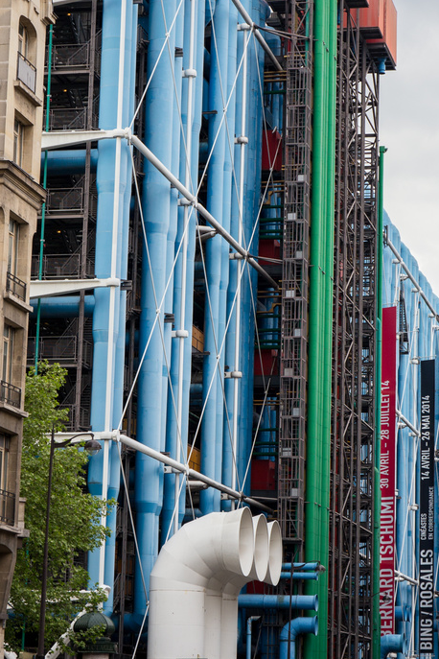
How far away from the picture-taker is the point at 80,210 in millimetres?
57784

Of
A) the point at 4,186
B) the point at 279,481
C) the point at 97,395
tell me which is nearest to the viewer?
the point at 4,186

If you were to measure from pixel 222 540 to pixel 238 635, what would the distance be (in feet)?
53.1

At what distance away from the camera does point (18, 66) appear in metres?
43.8

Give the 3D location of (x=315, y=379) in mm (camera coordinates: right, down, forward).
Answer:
(4846, 2504, 74448)

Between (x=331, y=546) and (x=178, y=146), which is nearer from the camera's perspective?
(x=178, y=146)

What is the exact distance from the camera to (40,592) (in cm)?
4404

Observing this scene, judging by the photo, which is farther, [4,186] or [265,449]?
[265,449]

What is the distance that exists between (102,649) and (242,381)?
21907 millimetres

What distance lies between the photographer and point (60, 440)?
5102 centimetres

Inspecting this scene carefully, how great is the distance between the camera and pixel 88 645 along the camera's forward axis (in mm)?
53872

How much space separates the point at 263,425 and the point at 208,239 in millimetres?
12053

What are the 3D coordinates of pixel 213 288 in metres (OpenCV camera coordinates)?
(-0.29, -1.93, 69.19)

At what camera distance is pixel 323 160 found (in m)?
76.9

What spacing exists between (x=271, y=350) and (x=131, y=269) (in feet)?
57.8

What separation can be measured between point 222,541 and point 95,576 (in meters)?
4.88

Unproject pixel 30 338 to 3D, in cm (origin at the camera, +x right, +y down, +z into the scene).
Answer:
(-760, 34, 5956)

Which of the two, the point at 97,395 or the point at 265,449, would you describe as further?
the point at 265,449

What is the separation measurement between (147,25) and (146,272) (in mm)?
11239

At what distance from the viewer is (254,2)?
253ft

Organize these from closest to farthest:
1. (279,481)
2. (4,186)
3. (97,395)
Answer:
(4,186), (97,395), (279,481)

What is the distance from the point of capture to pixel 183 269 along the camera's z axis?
63482 millimetres

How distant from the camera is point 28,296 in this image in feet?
142
